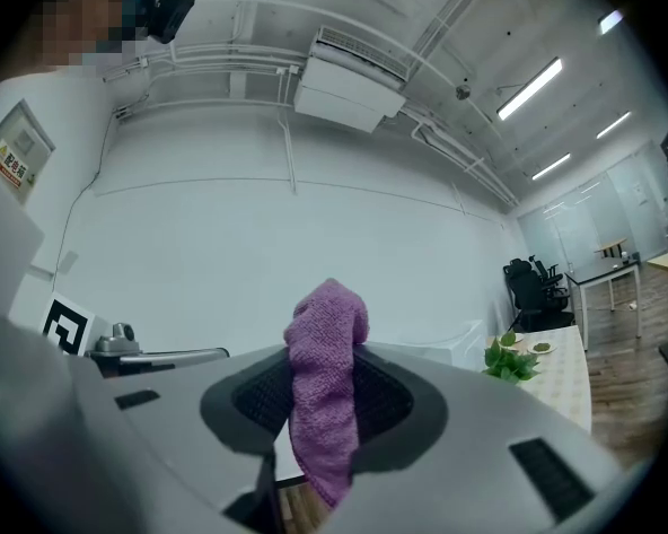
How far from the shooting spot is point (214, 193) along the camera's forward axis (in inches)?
36.19

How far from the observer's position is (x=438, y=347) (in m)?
0.436

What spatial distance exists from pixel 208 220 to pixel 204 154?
2.059ft

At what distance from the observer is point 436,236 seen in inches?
67.78

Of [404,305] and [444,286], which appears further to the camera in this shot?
[444,286]

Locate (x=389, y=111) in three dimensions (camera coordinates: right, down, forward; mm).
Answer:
(568, -1513, 1274)

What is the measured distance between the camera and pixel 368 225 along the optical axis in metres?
1.348

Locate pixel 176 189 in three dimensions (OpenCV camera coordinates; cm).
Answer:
(-104.6, -51.8, 81.3)

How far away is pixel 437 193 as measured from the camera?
206.5 centimetres

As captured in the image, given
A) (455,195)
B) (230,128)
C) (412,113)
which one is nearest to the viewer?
(230,128)

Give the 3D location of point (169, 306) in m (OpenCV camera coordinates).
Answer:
(-0.863, 0.217, 0.669)

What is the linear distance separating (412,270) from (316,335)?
4.928 ft

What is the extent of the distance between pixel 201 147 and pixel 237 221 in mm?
803

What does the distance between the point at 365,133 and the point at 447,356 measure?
7.895ft

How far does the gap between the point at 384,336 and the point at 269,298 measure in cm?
80.8

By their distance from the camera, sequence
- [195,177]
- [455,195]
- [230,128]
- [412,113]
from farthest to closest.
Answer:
[455,195], [412,113], [230,128], [195,177]

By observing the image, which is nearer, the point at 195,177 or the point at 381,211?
the point at 195,177

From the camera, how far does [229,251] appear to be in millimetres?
879

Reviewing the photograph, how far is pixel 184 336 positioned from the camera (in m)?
0.666

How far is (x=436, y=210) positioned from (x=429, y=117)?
1.178 m

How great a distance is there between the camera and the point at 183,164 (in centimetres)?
86.4

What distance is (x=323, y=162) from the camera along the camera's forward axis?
1368mm

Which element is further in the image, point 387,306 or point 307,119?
point 307,119
